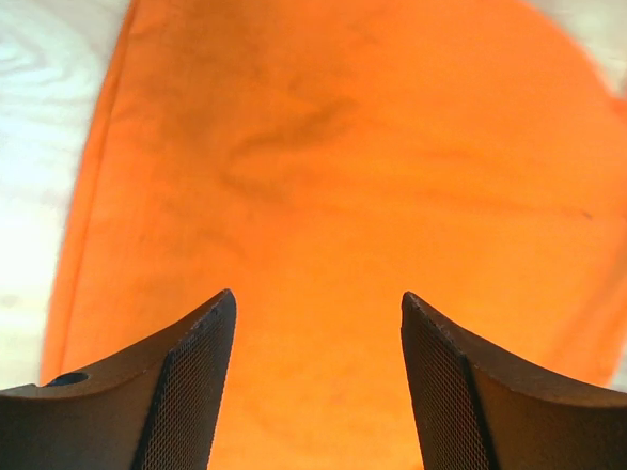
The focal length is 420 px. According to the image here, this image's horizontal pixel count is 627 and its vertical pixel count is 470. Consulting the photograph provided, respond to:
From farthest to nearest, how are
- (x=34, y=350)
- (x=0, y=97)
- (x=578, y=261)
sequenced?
(x=578, y=261) → (x=34, y=350) → (x=0, y=97)

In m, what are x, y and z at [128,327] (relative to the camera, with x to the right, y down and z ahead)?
(-0.115, 0.057, 0.258)

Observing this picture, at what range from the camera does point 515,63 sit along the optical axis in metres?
0.300

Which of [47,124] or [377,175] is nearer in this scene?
[47,124]

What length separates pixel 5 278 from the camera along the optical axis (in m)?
0.221

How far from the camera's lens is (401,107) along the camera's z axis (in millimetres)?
277

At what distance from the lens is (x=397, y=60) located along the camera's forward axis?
0.263 metres

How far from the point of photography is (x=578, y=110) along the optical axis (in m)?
0.343

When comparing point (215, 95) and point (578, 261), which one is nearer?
point (215, 95)

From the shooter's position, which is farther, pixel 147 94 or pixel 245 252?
pixel 245 252

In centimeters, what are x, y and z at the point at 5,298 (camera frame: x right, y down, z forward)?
(-16.6, 3.4, 22.4)

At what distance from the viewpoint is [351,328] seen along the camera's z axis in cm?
33.2

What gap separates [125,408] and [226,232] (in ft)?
0.654

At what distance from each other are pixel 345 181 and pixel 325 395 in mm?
186

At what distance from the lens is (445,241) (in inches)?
13.31

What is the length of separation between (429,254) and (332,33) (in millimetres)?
183

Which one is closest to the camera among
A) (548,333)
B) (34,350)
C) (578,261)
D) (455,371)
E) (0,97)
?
(455,371)

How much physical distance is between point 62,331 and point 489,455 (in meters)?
0.249

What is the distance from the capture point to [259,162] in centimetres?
25.2

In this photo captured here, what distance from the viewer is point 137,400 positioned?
6.8 cm

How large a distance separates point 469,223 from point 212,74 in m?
0.230

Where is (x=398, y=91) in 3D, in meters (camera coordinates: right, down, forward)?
(0.056, -0.093, 0.272)

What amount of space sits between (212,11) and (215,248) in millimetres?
131
